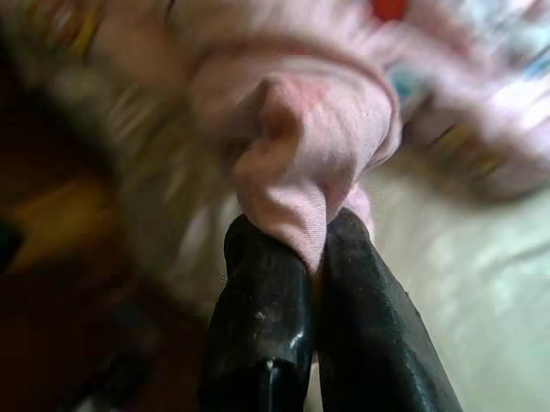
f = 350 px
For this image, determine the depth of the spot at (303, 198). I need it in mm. 67 millimeters
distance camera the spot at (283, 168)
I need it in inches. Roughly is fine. 2 inches
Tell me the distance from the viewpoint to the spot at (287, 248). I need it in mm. 64 millimeters
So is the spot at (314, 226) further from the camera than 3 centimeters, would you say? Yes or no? yes
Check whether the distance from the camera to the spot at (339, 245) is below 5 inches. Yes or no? yes
